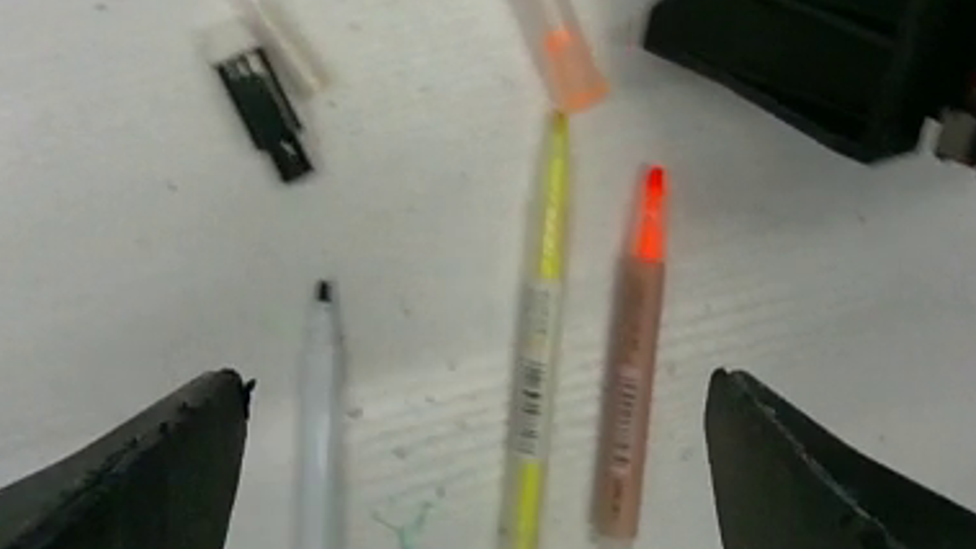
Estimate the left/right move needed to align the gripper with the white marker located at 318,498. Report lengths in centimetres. left by 4.9
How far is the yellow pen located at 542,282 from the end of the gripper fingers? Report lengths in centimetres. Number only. 12.4
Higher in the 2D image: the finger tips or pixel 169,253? pixel 169,253
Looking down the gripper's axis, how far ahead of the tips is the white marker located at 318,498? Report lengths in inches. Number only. 1.5
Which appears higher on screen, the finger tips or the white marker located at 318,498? the finger tips
